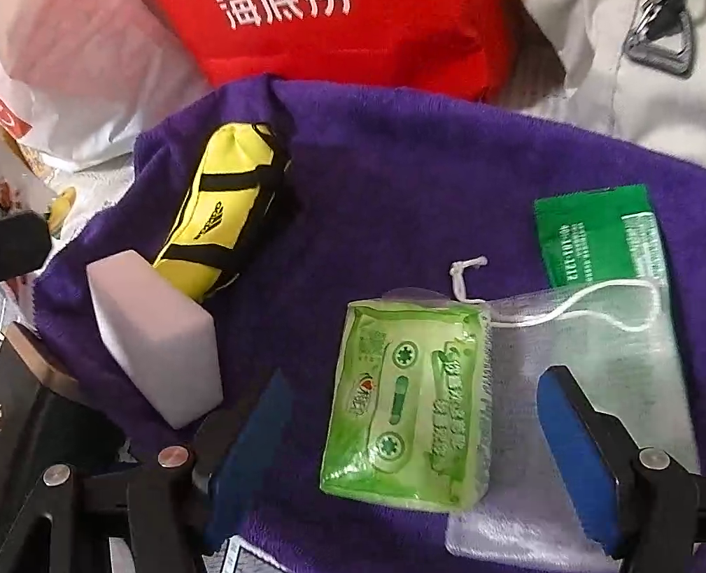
1. which of the spot at (x=390, y=474) and the spot at (x=567, y=219) does the camera see from farther away
spot at (x=567, y=219)
2. How much deeper does the spot at (x=376, y=176) sit in the image than the spot at (x=519, y=422)? Answer in m. Just the number.
0.083
3. Give an estimate of the distance between the spot at (x=567, y=219) and the spot at (x=390, y=474). Answer in m. Just the number.
0.130
4. distance from camera to the spot at (x=529, y=300)? Answer in m. Just the number.
0.160
5. How far does the camera sit from the spot at (x=293, y=506)? Answer in m. Just the number.
0.157
6. how far away is the spot at (x=446, y=305) from the camera in this shot
Answer in m. Just the number.
0.154
7. Estimate the real-world distance between the spot at (x=529, y=300) and the spot at (x=376, y=176). Answer in m. Just the number.
0.110
8. I'd like to know the distance between the spot at (x=519, y=422) and the spot at (x=446, y=305). Answer in m. Just the number.
0.052
